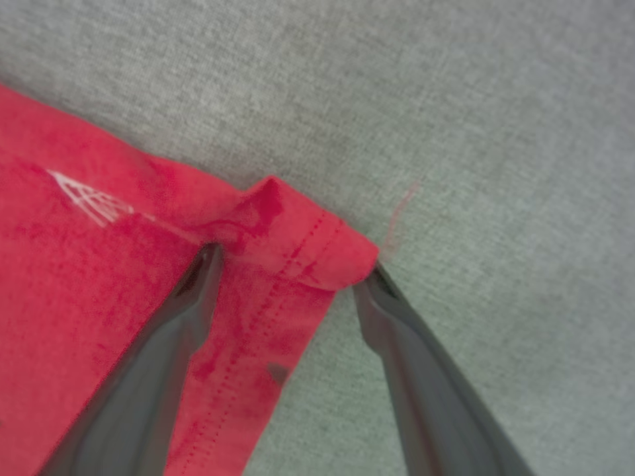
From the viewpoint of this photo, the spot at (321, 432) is 12.3cm away.
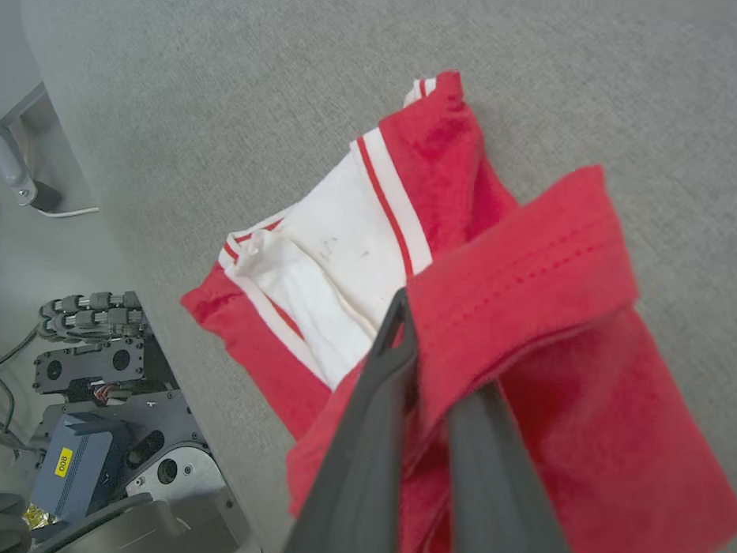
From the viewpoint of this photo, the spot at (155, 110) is 29.8cm away.
